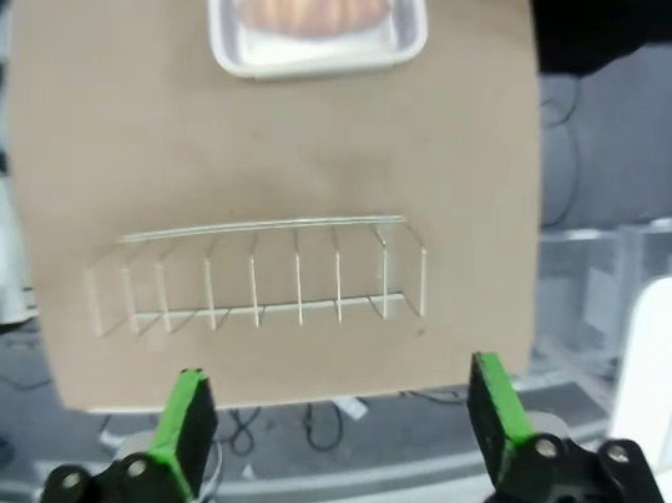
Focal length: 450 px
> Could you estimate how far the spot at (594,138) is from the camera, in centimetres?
137.2
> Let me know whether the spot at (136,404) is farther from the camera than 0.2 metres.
Yes.
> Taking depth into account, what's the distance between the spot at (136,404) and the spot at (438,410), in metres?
1.312
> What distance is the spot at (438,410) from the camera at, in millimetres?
1576
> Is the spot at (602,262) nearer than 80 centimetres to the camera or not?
No.
